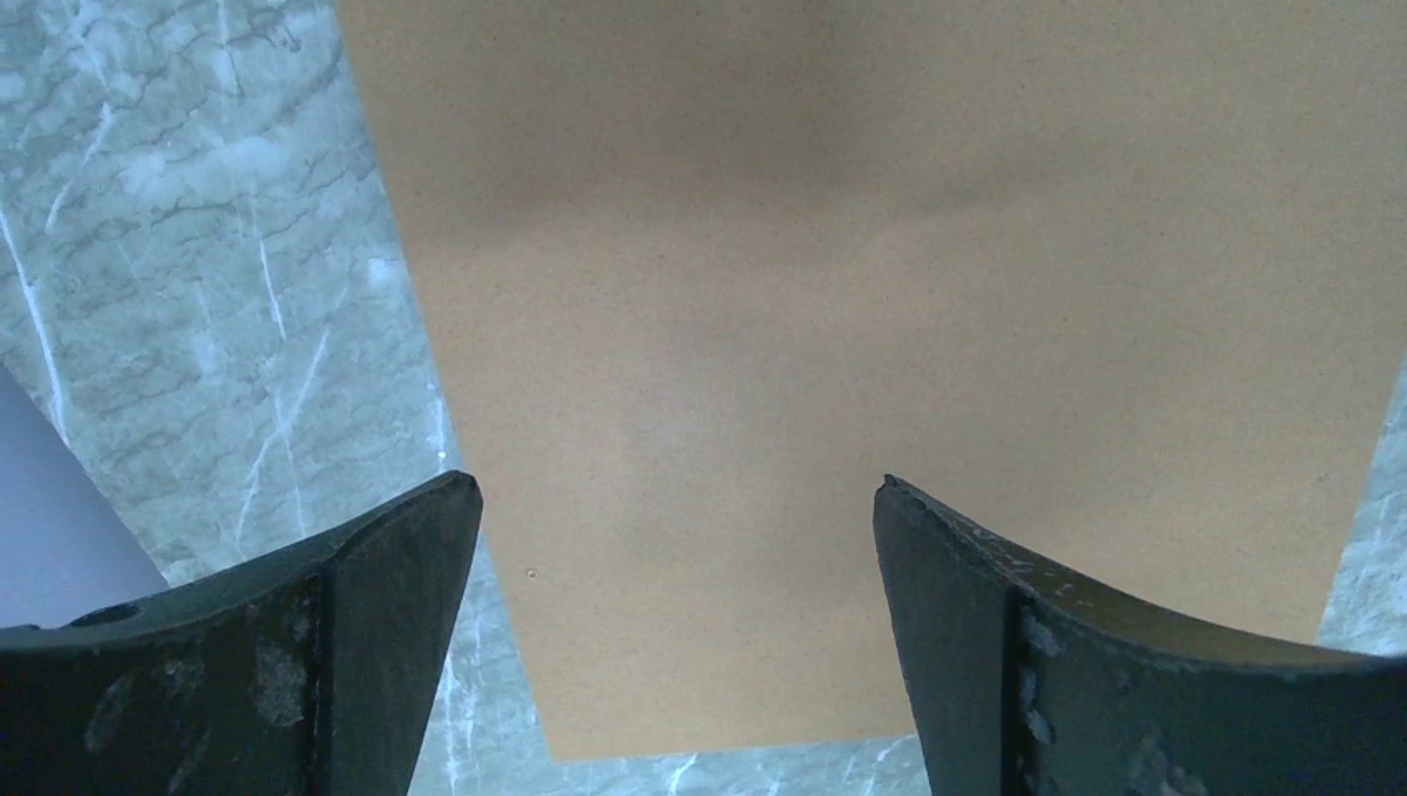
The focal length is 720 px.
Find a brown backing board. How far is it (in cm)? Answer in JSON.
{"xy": [969, 247], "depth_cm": 21.3}
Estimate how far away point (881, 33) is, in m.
0.190
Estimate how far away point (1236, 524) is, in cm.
25.4
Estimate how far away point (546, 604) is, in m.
0.270
